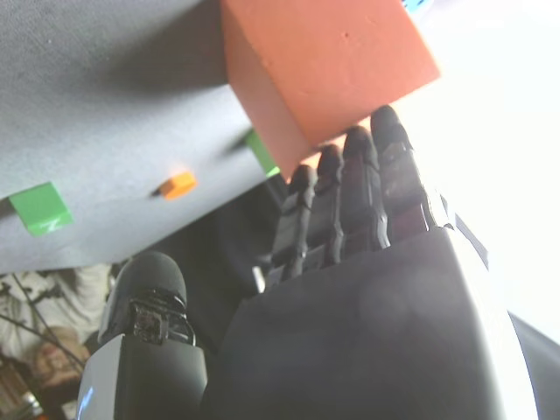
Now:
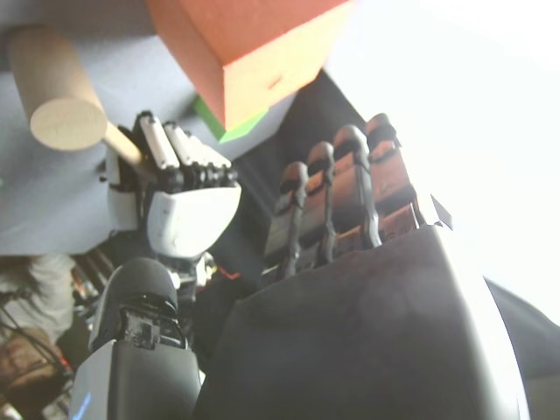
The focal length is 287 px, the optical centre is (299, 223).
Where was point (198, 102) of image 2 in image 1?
[251, 135]
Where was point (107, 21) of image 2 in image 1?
[188, 77]
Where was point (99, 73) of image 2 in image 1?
[171, 120]
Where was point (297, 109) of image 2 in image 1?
hidden
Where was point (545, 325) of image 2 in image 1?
out of view
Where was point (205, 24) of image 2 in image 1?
[297, 104]
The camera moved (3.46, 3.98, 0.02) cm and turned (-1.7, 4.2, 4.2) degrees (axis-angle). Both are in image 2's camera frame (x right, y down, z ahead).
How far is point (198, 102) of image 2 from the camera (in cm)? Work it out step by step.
In image 1: (251, 135)
Lens distortion: small
Corrected for the turn = (251, 135) rotated by (1.7, -4.2, -4.2) degrees = (222, 129)
Shift in y = 129 − 102 = 27 px
Pixels from centre = 129 − 223 = -94 px
Depth = (focal length × move down − pixels from centre × move ahead) / shift = (287 × 3.98 − (-94) × 0.02) / 27 = (1142.26 − (-1.88)) / 27 = 1144.14 / 27 = 42.4 cm
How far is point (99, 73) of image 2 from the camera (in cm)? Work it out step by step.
In image 1: (171, 120)
Lens distortion: small
Corrected for the turn = (171, 120) rotated by (1.7, -4.2, -4.2) degrees = (135, 117)
Shift in y = 117 − 73 = 44 px
Pixels from centre = 117 − 223 = -106 px
Depth = (focal length × move down − pixels from centre × move ahead) / shift = (287 × 3.98 − (-106) × 0.02) / 44 = (1142.26 − (-2.12)) / 44 = 1144.38 / 44 = 26.0 cm
